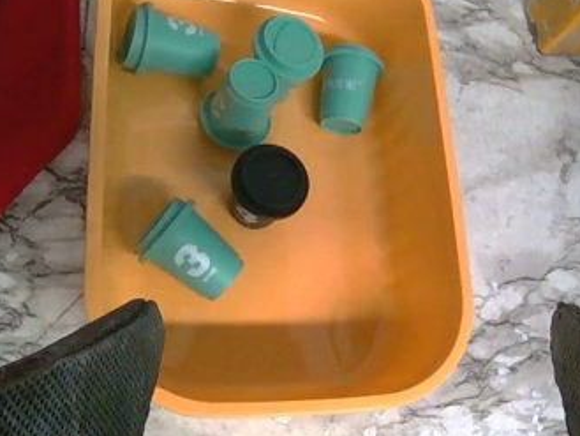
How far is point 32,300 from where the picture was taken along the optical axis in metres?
0.31

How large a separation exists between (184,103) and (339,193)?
0.305 feet

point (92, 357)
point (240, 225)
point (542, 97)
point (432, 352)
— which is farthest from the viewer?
point (542, 97)

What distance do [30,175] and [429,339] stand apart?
19.6 cm

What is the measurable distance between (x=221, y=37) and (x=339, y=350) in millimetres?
179

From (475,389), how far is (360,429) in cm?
7.0

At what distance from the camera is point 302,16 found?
0.40 metres

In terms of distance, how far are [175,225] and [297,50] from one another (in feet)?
0.36

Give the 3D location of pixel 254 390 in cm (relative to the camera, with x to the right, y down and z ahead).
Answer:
(-1.6, 8.0, 32.1)

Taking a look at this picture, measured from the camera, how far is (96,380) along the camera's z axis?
120 millimetres

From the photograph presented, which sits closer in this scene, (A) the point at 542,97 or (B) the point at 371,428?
(B) the point at 371,428

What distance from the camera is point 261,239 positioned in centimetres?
35.1

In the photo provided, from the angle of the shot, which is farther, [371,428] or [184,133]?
[184,133]

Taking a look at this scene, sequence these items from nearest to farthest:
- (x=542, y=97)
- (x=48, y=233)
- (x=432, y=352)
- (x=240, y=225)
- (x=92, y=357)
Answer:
(x=92, y=357)
(x=432, y=352)
(x=48, y=233)
(x=240, y=225)
(x=542, y=97)

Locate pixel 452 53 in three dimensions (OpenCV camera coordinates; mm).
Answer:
(105, -105, 438)

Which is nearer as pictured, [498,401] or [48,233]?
[48,233]

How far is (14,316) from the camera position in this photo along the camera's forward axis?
0.31 m

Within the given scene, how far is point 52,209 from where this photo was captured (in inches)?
13.03

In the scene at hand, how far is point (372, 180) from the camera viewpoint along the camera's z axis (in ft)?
1.24

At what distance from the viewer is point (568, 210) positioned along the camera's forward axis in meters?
0.42

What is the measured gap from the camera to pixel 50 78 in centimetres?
34.5

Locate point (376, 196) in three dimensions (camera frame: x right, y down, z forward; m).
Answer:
(0.047, -0.011, 0.374)

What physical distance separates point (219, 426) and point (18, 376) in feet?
0.74
